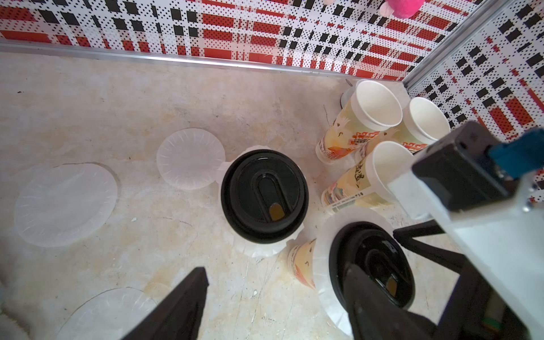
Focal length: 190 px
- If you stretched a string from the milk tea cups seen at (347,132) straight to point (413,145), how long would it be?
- Roughly 12.5 cm.
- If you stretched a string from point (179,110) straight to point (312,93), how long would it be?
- Roughly 33.6 cm.
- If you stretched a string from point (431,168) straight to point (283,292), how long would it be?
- Roughly 30.9 cm.
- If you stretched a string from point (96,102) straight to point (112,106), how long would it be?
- Roughly 2.6 cm.
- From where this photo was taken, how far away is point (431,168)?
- Roughly 9.5 cm.
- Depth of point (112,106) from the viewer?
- Roughly 36.0 cm.
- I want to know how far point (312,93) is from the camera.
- Roughly 52.7 cm.
